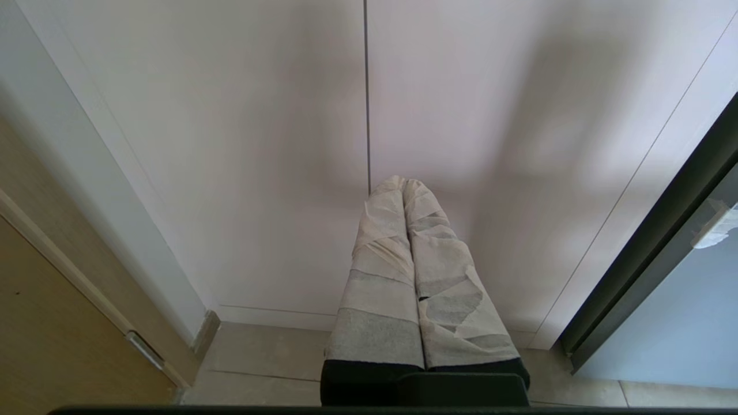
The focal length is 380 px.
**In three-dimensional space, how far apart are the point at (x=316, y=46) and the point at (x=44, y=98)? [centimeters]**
40.0 cm

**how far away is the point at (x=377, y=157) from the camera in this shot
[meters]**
0.659 m

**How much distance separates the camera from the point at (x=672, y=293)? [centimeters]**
73.8 cm

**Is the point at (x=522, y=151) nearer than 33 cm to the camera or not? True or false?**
false

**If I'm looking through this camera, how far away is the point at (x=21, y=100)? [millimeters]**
523 mm

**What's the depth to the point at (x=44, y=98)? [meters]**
0.554 m

